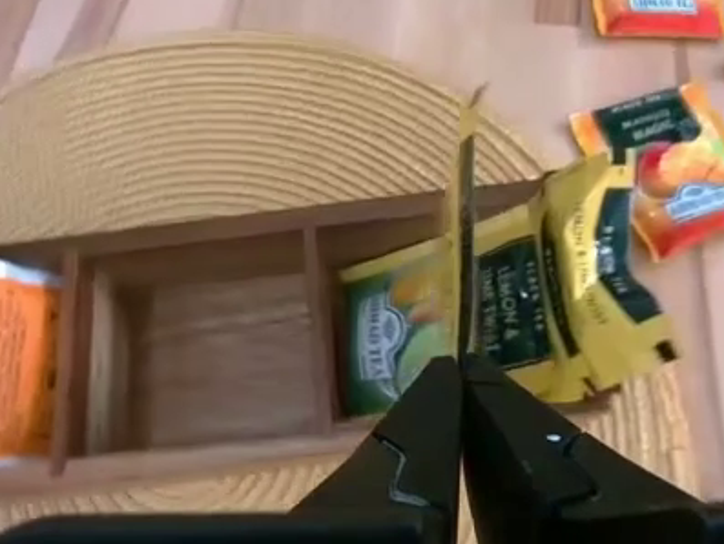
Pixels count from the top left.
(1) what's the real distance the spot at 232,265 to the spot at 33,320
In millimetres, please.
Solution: 65 millimetres
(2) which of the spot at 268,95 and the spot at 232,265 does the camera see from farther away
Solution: the spot at 268,95
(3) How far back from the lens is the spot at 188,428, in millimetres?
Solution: 220 millimetres
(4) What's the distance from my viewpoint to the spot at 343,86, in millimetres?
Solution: 276 millimetres
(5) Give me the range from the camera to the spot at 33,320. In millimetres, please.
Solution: 200 millimetres
